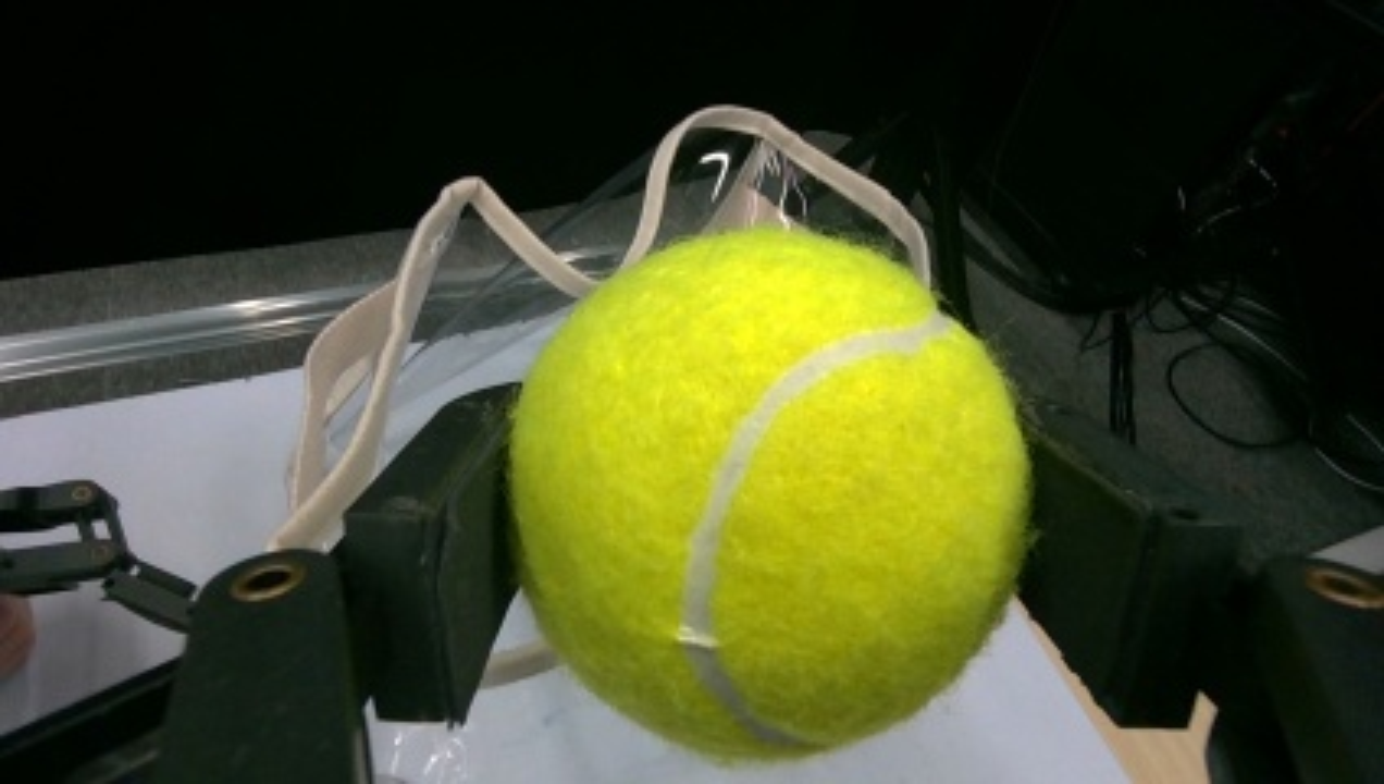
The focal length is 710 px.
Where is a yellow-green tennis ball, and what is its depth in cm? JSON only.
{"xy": [771, 455], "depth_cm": 6.8}
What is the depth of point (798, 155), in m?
0.350
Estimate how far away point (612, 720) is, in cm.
33.2
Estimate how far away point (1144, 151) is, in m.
1.315
